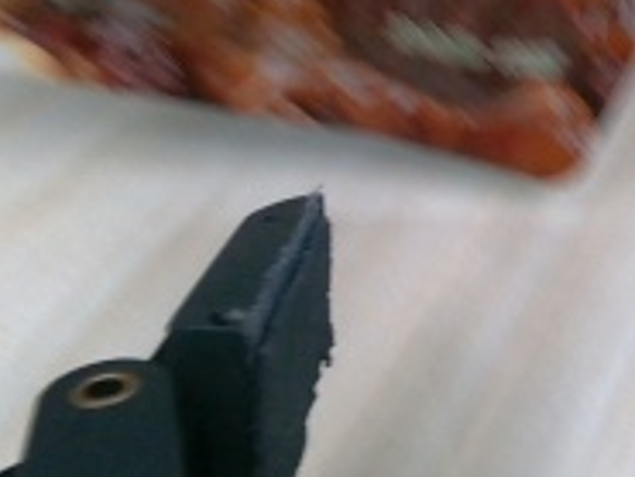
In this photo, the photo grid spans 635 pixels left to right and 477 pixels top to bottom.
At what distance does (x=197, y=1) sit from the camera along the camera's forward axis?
181 millimetres

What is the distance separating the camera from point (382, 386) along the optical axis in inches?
7.12

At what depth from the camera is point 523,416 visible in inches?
6.93

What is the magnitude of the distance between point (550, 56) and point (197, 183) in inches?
4.01

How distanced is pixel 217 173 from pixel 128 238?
0.03m

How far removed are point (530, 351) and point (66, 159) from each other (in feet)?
0.44

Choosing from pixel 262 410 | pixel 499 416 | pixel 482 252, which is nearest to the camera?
pixel 262 410

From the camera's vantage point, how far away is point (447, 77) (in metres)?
0.19

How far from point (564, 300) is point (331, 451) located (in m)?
0.07

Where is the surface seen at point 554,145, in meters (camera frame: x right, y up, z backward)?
(0.067, 0.026, -0.203)

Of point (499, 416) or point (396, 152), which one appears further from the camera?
point (396, 152)

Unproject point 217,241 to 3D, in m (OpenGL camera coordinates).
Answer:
(-0.025, -0.001, -0.203)

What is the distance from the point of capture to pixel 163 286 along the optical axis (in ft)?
0.64

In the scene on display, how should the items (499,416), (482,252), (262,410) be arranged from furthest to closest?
1. (482,252)
2. (499,416)
3. (262,410)

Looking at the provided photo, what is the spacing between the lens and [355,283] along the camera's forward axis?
19.6cm

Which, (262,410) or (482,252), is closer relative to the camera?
(262,410)

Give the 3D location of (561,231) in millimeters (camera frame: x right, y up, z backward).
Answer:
(69, 2, -204)

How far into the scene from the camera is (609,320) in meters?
0.19

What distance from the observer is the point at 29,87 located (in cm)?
23.1

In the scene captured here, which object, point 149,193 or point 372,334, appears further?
point 149,193

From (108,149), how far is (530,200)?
0.392 ft

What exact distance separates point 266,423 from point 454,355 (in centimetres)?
11.4

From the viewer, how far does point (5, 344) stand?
188 millimetres
